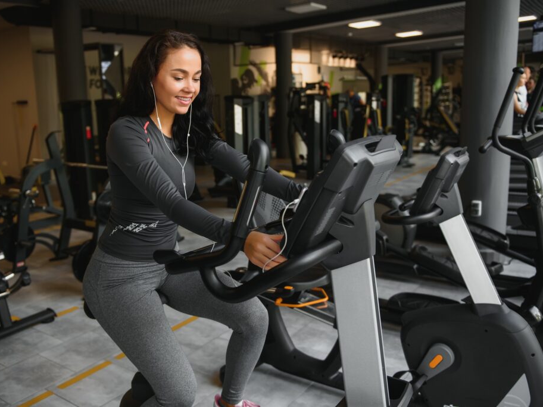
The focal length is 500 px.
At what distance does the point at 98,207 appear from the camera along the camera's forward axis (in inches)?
140

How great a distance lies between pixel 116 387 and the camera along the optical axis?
2546mm

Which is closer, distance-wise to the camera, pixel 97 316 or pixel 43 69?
pixel 97 316

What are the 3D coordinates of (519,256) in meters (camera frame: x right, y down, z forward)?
(1.79, 0.39, 3.62)

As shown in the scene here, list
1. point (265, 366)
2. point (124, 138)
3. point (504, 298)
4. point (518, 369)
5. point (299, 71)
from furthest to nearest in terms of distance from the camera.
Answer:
point (299, 71) > point (504, 298) > point (265, 366) > point (518, 369) > point (124, 138)

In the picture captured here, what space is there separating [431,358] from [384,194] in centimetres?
235

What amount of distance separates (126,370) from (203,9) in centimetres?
752

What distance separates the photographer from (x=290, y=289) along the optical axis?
2.15 metres

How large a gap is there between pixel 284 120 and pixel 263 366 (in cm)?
971

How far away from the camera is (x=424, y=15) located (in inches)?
412

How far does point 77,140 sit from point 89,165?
31 cm

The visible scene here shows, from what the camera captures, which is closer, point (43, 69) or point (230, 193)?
point (230, 193)

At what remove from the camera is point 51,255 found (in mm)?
4934

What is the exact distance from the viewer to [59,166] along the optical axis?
4.62m

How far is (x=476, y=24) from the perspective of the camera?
400 cm

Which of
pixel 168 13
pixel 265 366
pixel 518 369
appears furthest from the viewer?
pixel 168 13

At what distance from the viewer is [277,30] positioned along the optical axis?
37.7 feet

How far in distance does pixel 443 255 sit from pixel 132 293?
12.0 feet

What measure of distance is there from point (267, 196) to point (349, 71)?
1484 centimetres

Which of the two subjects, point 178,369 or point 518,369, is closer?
point 178,369

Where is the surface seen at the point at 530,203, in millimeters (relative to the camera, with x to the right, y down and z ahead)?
(1322, 2, 2561)

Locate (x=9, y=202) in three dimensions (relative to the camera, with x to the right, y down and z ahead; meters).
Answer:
(-2.51, -0.01, 4.78)

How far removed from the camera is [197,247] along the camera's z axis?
504 cm
